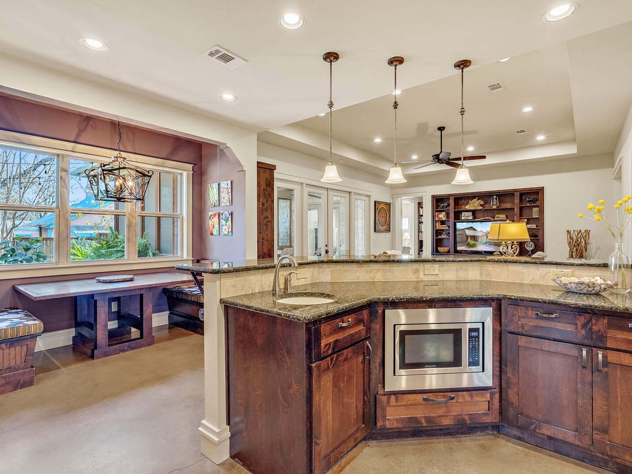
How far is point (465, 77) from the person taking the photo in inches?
137

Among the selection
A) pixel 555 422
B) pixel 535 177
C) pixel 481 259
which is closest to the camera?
pixel 555 422

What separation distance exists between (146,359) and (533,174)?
284 inches

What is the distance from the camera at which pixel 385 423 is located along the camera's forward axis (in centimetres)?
209

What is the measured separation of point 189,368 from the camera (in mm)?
3319

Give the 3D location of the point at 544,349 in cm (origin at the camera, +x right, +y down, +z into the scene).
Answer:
(135, 67, 198)

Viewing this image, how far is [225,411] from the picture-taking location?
204cm

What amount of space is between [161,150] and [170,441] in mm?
4066

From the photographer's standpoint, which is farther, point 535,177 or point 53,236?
point 535,177

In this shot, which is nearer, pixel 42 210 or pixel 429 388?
pixel 429 388

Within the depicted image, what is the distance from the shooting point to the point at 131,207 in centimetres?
473

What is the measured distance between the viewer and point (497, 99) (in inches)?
159

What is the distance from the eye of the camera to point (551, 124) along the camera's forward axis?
494 centimetres

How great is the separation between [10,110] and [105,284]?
2122 mm

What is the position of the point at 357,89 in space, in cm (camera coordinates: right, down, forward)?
(40, -141, 322)

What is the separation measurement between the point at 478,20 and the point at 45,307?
4.98 meters

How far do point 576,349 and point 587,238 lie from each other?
17.3ft

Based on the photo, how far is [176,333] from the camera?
4.51m

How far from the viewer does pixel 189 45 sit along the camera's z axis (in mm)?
2457

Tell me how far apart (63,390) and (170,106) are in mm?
2831

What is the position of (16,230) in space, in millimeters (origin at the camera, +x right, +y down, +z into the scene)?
(-3383, -77, 3822)

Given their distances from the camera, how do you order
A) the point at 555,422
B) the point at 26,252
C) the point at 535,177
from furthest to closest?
the point at 535,177 → the point at 26,252 → the point at 555,422

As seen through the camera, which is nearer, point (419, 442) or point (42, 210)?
point (419, 442)
